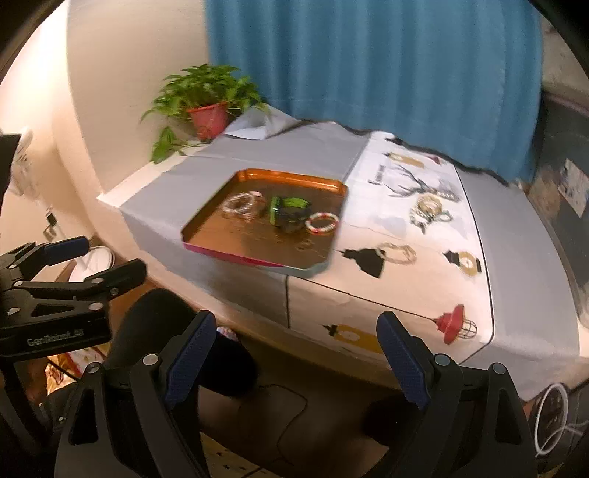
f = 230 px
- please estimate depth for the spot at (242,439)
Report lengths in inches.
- 19.8 inches.
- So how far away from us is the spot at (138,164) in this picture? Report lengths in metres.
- 0.625 metres.
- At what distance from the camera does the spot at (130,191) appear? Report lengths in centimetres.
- 52.6 centimetres.
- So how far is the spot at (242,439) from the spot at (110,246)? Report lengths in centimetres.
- 122.9 centimetres.
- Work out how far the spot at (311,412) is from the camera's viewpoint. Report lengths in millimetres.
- 572 millimetres.
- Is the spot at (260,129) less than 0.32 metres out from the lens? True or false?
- False.
